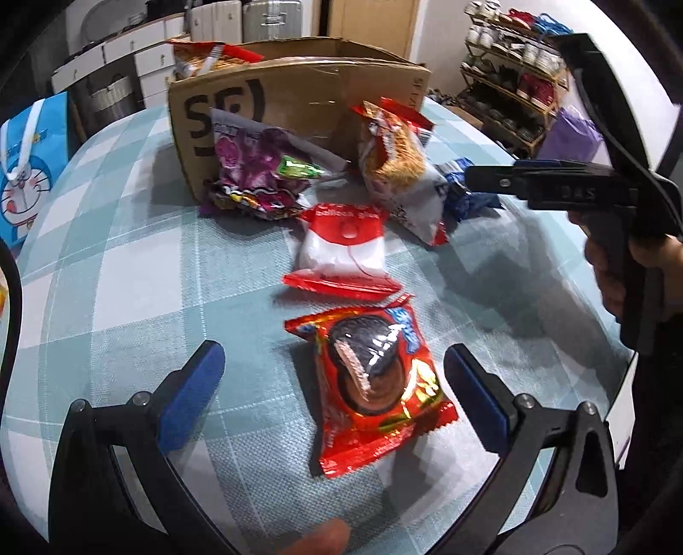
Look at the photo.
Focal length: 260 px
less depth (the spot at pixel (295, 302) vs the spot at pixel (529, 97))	The spot at pixel (295, 302).
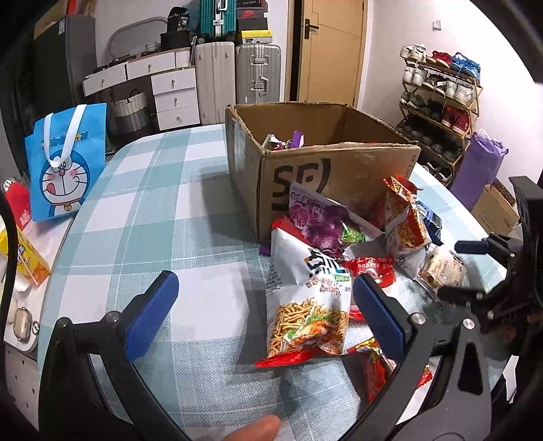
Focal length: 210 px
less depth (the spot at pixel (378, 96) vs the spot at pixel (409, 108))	The spot at pixel (409, 108).
